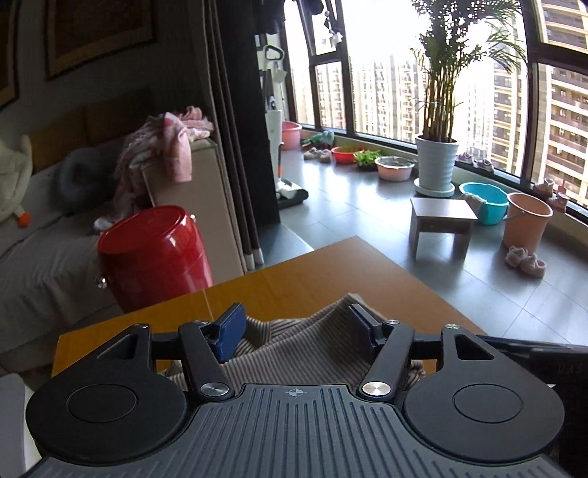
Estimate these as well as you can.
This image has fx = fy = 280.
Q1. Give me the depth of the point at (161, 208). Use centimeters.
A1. 62.2

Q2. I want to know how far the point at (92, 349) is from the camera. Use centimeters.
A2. 28.6

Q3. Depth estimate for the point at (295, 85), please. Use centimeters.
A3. 356.6

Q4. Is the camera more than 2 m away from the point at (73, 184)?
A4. no

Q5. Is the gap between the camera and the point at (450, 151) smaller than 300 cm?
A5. yes

